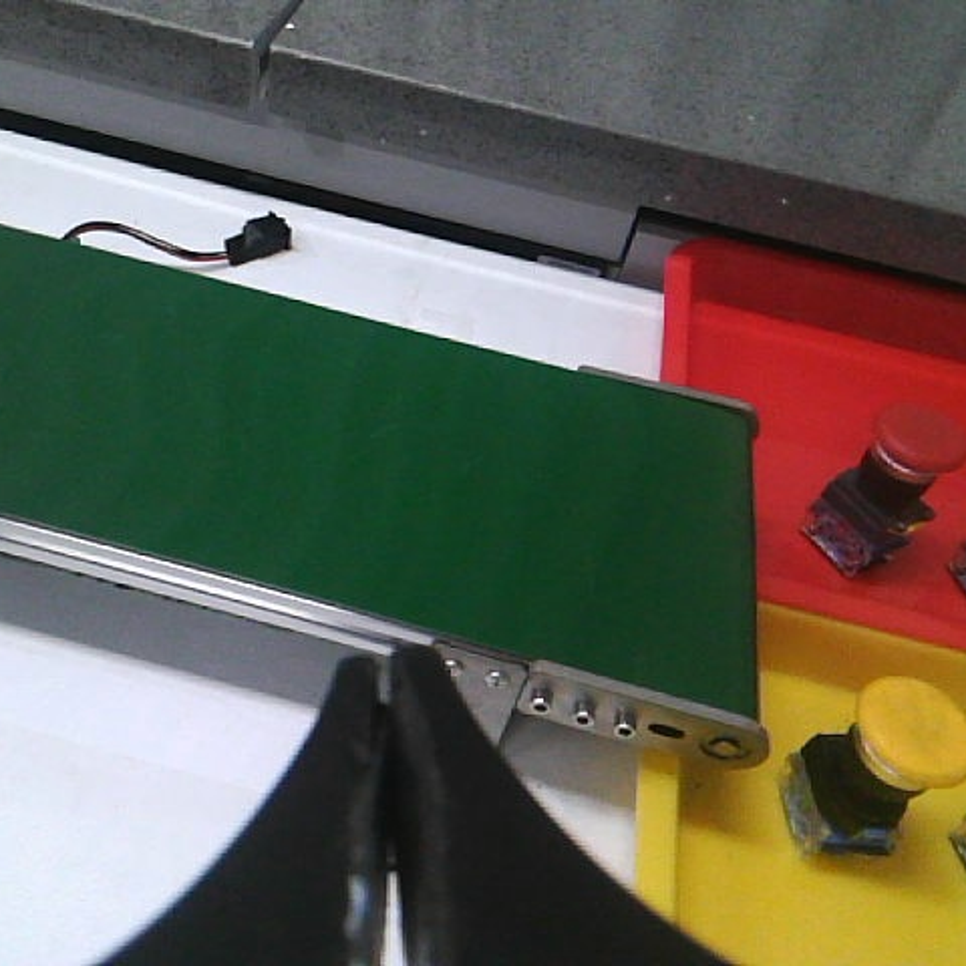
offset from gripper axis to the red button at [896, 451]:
right by 21 cm / down by 7 cm
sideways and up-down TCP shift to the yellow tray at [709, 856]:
right by 11 cm / down by 19 cm
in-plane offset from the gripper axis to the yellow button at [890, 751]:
right by 16 cm / down by 13 cm
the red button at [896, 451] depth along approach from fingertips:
29 cm
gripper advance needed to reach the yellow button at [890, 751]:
17 cm
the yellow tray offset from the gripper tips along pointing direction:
19 cm
